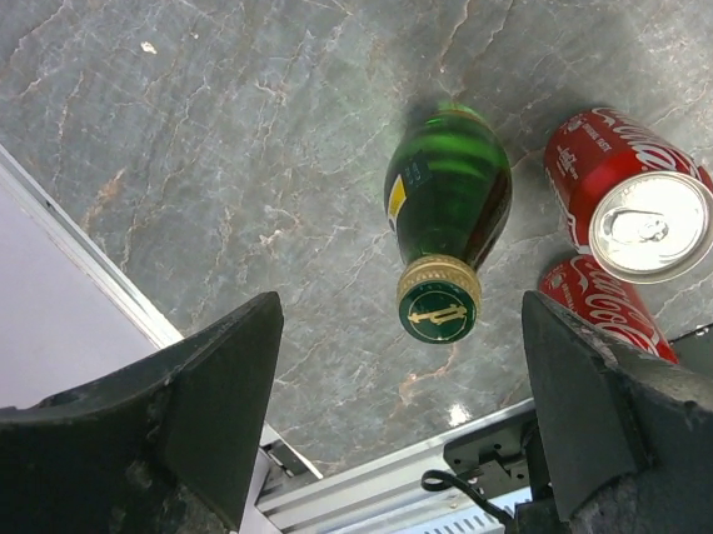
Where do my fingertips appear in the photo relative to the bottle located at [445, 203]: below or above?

below

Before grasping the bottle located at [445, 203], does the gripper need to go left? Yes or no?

no

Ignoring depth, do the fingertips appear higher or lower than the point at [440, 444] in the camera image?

higher

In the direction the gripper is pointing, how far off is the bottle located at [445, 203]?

about 56 millimeters

